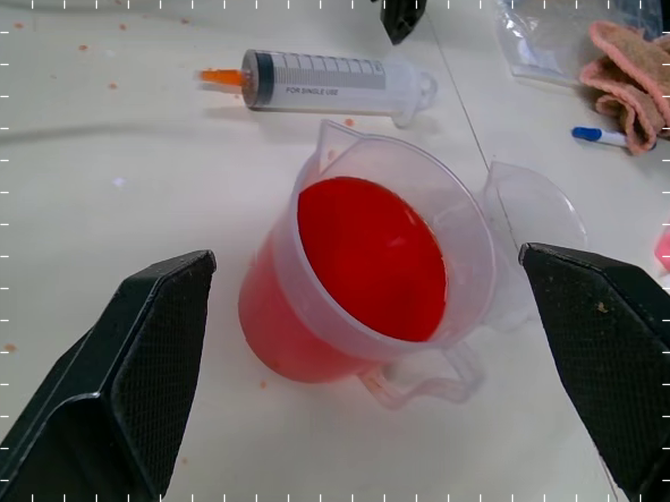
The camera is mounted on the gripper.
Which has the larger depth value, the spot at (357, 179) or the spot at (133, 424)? spot at (357, 179)
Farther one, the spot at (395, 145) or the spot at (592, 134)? spot at (592, 134)
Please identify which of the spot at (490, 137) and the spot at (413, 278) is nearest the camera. spot at (413, 278)
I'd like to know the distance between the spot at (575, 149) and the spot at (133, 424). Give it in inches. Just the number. 19.2
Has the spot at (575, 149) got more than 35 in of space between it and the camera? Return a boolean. false
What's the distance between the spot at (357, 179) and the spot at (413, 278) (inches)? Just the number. 2.0
